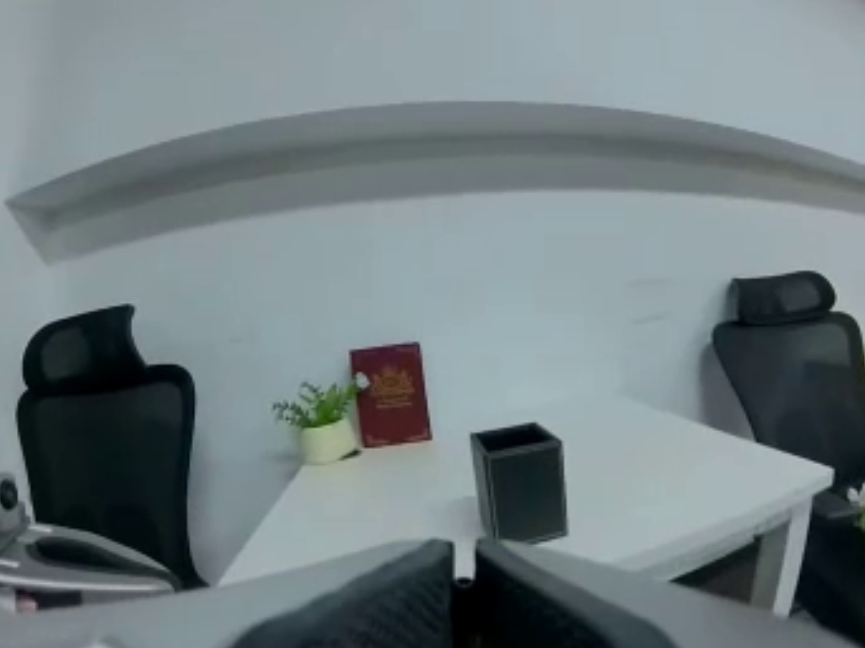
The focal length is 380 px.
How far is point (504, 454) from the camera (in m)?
0.384
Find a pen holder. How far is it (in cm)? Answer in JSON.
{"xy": [517, 482], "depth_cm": 38.6}
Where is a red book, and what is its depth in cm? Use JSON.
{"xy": [393, 391], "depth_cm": 82.9}
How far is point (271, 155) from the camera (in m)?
0.814
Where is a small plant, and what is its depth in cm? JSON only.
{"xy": [322, 413], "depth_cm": 78.7}
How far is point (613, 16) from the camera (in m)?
0.784
